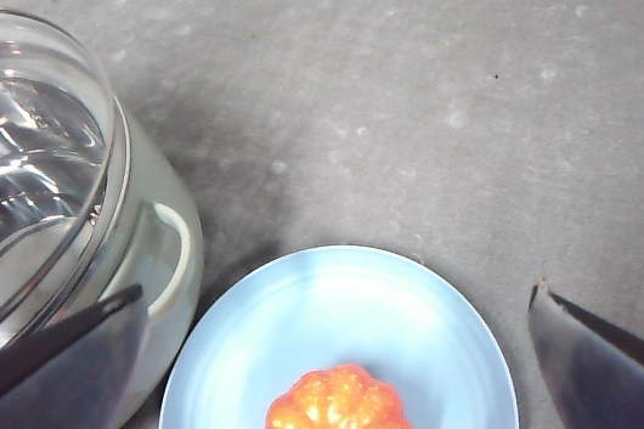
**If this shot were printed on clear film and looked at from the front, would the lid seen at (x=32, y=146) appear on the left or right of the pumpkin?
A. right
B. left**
B

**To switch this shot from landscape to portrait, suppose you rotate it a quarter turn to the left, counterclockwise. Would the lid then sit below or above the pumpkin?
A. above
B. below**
B

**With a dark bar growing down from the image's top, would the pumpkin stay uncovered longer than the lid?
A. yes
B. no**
A

